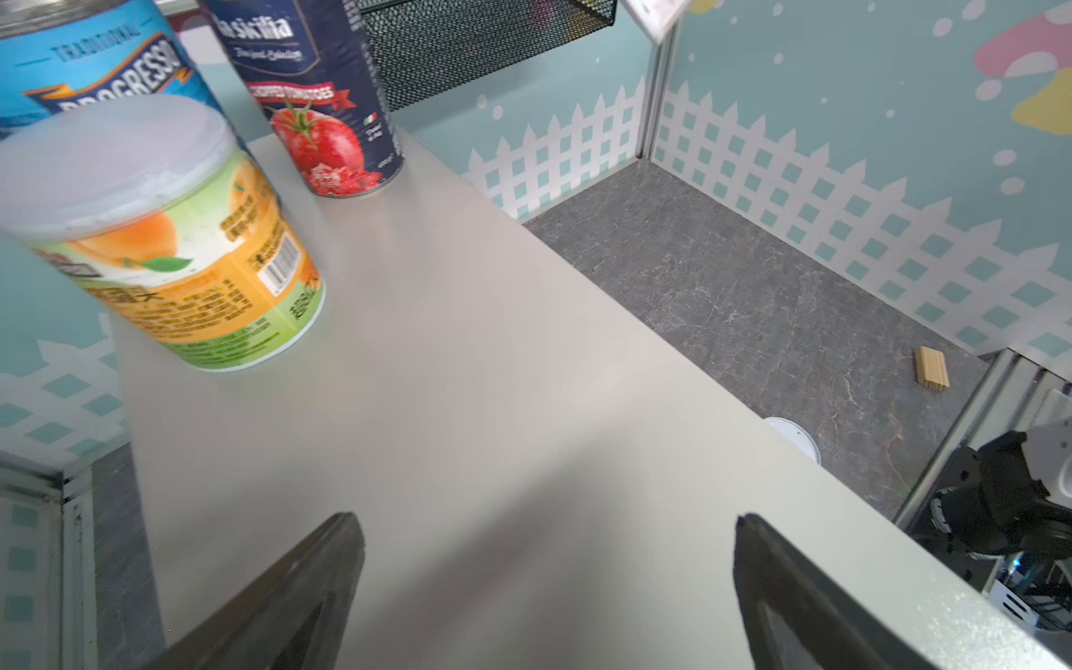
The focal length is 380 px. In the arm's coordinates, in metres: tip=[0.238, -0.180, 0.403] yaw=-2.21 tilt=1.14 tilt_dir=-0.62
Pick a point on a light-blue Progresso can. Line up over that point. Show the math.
Light-blue Progresso can: at (113, 54)
Spot straight below the gripper: (545, 568)
Error right in the picture ≈ -0.171 m
Error up in the picture ≈ 0.158 m
Picture right, in the arm's axes = (cos(yaw), sin(yaw)) = (cos(-2.21), sin(-2.21)) = (-0.597, -0.803)
Picture up, in the arm's axes = (-sin(yaw), cos(yaw)) = (0.803, -0.597)
Move = error right × picture right + error up × picture up = -0.171 × (-0.597, -0.803) + 0.158 × (0.803, -0.597) = (0.229, 0.043) m
Goal = tip + move = (0.238, -0.180) + (0.229, 0.043) = (0.467, -0.137) m
Length of the move = √(0.229² + 0.043²) = 0.233 m
Lined up before moving (within 0.02 m)? 0.233 ≥ 0.02, so no
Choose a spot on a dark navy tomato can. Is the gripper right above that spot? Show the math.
Dark navy tomato can: at (299, 52)
Spot straight below the gripper: (545, 568)
Error right in the picture ≈ -0.119 m
Error up in the picture ≈ 0.202 m
Picture right, in the arm's axes = (cos(yaw), sin(yaw)) = (cos(-2.21), sin(-2.21)) = (-0.597, -0.803)
Picture up, in the arm's axes = (-sin(yaw), cos(yaw)) = (0.803, -0.597)
Move = error right × picture right + error up × picture up = -0.119 × (-0.597, -0.803) + 0.202 × (0.803, -0.597) = (0.233, -0.025) m
Goal = tip + move = (0.238, -0.180) + (0.233, -0.025) = (0.471, -0.205) m
Length of the move = √(0.233² + (-0.025)²) = 0.234 m
Lined up (within 0.02 m)? 0.234 ≥ 0.02, so no
